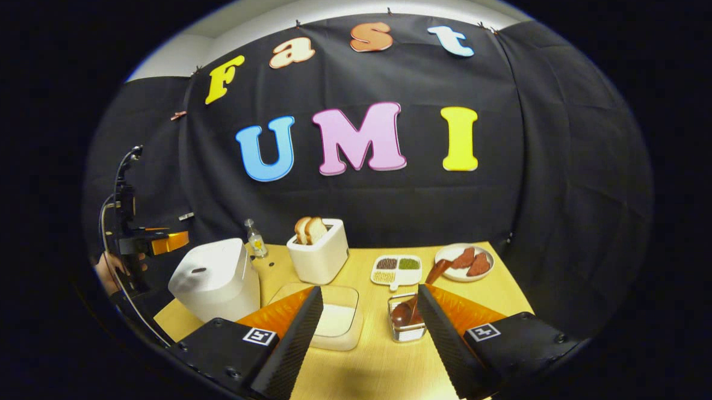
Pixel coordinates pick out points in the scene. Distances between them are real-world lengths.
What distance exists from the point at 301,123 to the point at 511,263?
1.262 meters

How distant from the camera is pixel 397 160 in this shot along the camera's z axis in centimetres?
72.0

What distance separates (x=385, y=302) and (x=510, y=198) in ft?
2.540

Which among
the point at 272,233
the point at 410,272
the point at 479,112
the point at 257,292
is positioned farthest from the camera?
the point at 272,233

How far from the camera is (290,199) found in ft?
2.681

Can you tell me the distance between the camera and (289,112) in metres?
0.698

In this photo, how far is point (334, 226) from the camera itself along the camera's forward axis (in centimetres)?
63.3

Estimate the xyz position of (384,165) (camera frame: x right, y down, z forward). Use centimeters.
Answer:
(11.1, -15.2, 73.2)

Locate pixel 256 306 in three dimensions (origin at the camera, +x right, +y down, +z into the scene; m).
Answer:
(-0.273, 0.319, 0.388)

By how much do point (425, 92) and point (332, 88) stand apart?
37.3cm

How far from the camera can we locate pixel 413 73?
1.957 ft

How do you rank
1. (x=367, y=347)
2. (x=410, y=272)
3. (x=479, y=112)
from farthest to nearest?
1. (x=479, y=112)
2. (x=410, y=272)
3. (x=367, y=347)

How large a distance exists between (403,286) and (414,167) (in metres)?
0.494

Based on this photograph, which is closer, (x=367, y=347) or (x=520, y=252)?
(x=367, y=347)

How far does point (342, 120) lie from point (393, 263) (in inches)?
24.70

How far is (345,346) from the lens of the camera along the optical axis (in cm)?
27.1

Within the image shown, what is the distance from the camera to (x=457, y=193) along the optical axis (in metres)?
0.725

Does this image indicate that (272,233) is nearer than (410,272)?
No

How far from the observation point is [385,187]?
2.483ft

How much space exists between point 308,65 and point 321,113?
0.291m

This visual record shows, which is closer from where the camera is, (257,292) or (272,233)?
(257,292)

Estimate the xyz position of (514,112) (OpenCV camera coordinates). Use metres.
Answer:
(0.723, -0.476, 0.565)

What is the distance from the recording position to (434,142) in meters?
0.677
